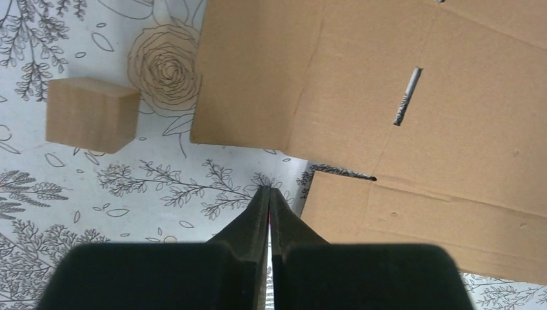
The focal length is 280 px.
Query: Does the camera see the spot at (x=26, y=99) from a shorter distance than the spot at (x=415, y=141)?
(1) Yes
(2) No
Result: (1)
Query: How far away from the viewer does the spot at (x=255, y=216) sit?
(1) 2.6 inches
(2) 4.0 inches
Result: (2)
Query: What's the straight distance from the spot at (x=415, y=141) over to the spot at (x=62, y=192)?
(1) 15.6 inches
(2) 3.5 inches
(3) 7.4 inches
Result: (3)
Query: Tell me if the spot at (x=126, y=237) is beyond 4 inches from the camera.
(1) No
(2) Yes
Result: (2)
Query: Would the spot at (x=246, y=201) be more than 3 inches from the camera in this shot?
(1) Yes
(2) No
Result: (1)
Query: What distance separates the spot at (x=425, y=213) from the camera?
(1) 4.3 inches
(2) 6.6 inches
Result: (2)
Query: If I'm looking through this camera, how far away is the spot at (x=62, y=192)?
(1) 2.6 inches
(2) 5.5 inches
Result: (2)
